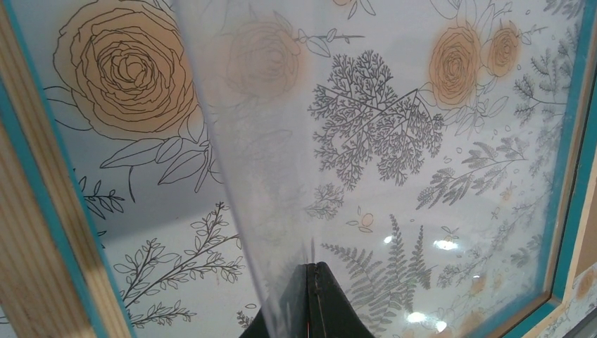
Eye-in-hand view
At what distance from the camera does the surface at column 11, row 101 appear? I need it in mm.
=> about 77 mm
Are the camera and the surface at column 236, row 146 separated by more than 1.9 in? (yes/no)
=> yes
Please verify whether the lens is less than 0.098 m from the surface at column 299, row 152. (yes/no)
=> no
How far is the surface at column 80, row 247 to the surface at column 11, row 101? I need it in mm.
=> about 45 mm
